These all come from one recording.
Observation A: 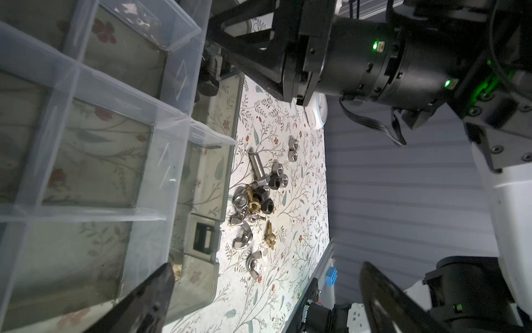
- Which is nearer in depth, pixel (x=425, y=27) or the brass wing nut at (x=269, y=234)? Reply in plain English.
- Pixel (x=425, y=27) is in front.
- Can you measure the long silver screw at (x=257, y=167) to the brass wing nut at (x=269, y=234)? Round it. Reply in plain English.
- They're about 12 cm apart.
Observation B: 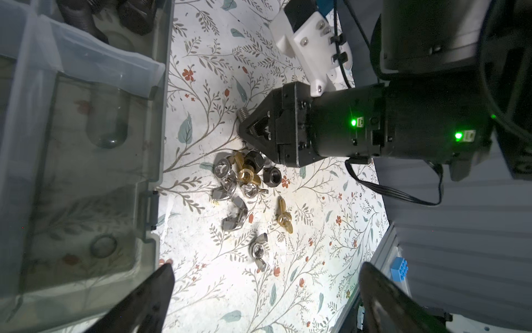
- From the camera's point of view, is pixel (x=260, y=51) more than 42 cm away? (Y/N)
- N.
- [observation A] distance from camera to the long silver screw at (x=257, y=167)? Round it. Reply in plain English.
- It's roughly 31 cm from the lens.
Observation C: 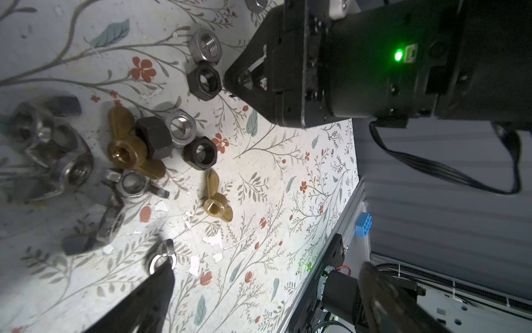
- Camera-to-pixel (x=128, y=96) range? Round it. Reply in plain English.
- 12 cm or so.
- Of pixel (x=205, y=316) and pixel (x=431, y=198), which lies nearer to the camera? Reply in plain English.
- That's pixel (x=205, y=316).
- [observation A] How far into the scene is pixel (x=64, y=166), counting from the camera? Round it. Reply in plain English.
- I'd estimate 13 cm.
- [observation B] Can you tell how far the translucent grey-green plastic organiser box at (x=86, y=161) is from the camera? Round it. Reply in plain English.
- 14 cm from the camera.
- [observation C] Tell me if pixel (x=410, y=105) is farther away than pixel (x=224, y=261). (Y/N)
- N.
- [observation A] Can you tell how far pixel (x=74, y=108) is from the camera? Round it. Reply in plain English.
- Close to 13 cm.
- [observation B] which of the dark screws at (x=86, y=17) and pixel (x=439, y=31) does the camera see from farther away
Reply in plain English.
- The more distant is the dark screws at (x=86, y=17).
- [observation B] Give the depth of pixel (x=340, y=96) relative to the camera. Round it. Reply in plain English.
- That's 15 cm.
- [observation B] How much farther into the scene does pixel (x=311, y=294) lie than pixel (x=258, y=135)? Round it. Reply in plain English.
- About 7 cm.
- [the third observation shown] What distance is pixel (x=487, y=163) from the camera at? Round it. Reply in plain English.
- Roughly 37 cm.
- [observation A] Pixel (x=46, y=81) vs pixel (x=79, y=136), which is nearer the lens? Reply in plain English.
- Pixel (x=46, y=81), I think.
